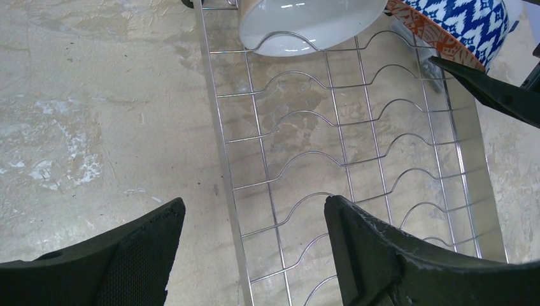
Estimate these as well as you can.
fingers to the white bowl @ [326, 20] forward along the gripper's axis (inches) = 7.4
the patterned bowl @ [461, 25] from gripper fingertips (inches) = 7.9
the white bowl @ [326, 20] lateral position vs fingertips (inches; count left as positive) = -2.3
